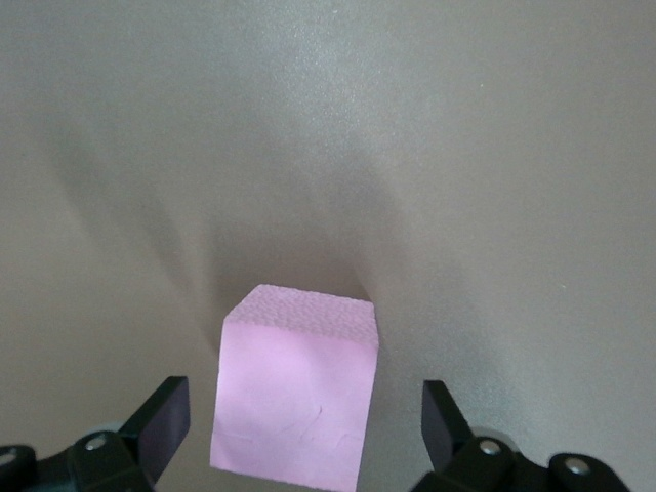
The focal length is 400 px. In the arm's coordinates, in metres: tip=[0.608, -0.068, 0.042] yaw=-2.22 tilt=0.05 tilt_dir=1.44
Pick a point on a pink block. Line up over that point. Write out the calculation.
Pink block: at (299, 351)
Spot straight below the gripper: (306, 400)
Error right in the image ~ 0.000 m
Error up in the image ~ 0.025 m
Image right, in the arm's axes = (cos(yaw), sin(yaw)) = (cos(-2.22), sin(-2.22)) = (-0.605, -0.797)
Image up, in the arm's axes = (-sin(yaw), cos(yaw)) = (0.797, -0.605)
Move = error right * image right + error up * image up = 0.000 * (-0.605, -0.797) + 0.025 * (0.797, -0.605) = (0.020, -0.015) m
Target = tip + move = (0.608, -0.068) + (0.020, -0.015) = (0.628, -0.083) m
Distance to move = sqrt(0.020**2 + (-0.015)**2) = 0.025 m
Already lined up (within 0.02 m)? 0.025 >= 0.02, so no
